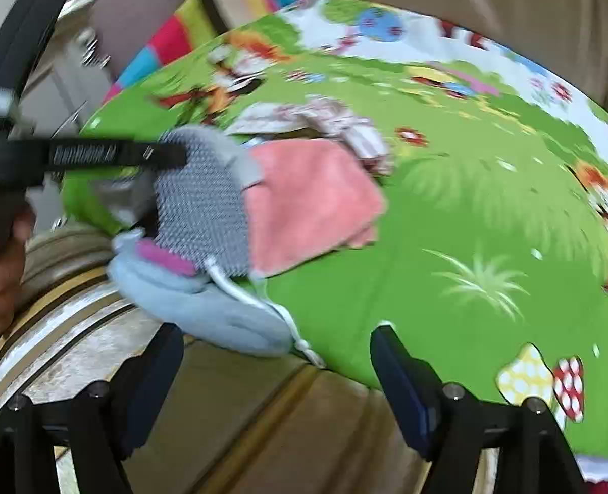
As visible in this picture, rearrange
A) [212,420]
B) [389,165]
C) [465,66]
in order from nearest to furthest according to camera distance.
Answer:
[212,420]
[389,165]
[465,66]

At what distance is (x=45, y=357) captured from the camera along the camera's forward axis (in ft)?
0.381

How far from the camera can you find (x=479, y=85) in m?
0.430

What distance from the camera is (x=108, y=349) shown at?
0.135 metres

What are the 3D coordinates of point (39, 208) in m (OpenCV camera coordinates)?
(-0.452, -0.066, 0.387)

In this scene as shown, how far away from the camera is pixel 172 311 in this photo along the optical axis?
15.2cm

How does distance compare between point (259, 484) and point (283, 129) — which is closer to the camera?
point (259, 484)

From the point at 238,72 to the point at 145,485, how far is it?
0.495 meters

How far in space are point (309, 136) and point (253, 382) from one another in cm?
24.1

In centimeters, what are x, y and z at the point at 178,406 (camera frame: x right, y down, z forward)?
(-5.7, 7.5, 12.2)

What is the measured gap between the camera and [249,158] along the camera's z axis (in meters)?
0.256

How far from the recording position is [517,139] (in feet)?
1.128

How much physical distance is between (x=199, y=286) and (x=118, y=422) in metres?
0.117

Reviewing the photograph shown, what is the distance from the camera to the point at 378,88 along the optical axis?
1.287 ft

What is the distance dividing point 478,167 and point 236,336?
306 mm

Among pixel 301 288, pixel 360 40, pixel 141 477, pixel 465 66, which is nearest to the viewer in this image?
pixel 141 477

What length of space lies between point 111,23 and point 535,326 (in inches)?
33.82

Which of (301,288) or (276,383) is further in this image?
(301,288)

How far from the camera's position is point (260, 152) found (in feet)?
0.894

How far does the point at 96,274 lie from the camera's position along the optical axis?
0.179m

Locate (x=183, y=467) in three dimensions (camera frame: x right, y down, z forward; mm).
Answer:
(-48, 93, 98)

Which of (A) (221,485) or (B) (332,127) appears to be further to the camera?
(B) (332,127)

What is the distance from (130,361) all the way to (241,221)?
0.493 ft
